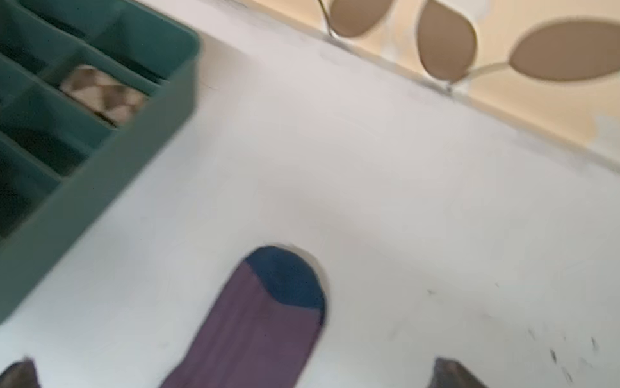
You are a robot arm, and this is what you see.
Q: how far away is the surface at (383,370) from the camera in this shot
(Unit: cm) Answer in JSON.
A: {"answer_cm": 36.2}
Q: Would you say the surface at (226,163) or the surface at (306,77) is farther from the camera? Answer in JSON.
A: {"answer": "surface at (306,77)"}
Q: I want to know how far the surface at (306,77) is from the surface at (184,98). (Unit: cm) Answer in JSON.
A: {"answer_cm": 15.8}
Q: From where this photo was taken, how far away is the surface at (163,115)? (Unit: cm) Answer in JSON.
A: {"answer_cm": 38.5}
